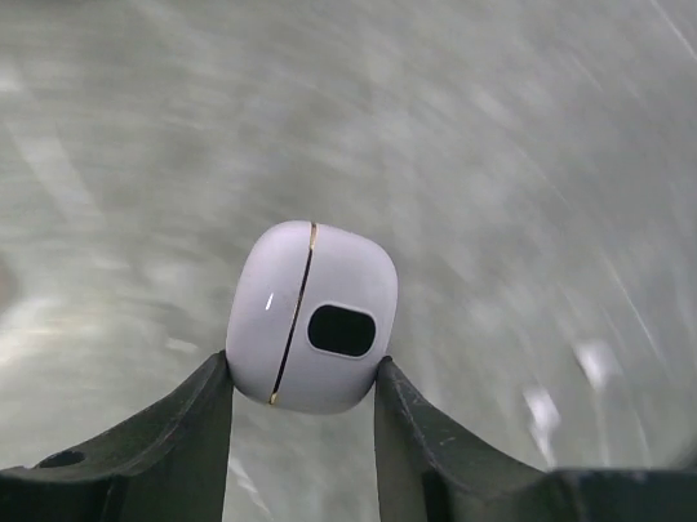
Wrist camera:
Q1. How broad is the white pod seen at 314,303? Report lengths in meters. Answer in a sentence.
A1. A grasp on the white pod seen at 314,303 requires a jaw opening of about 0.042 meters.

